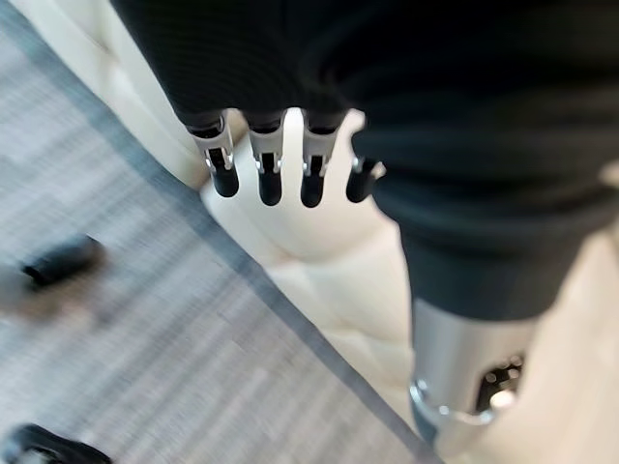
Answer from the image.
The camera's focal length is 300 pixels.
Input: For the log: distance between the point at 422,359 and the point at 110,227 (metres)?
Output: 0.667
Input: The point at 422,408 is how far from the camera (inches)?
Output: 4.5
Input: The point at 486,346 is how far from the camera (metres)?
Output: 0.067
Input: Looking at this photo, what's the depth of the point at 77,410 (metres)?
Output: 0.526
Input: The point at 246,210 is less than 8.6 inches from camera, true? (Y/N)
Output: N.
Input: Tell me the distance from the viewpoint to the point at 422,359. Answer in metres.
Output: 0.080
